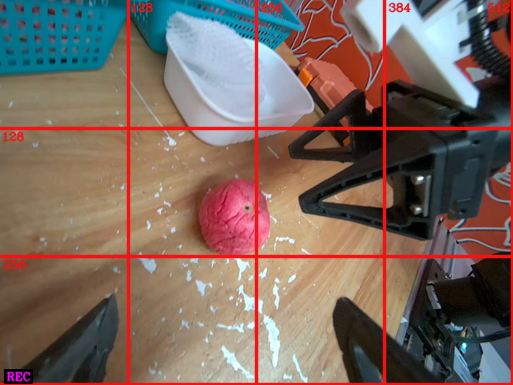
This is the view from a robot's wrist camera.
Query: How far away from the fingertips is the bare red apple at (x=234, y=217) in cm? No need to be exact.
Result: approximately 10 cm
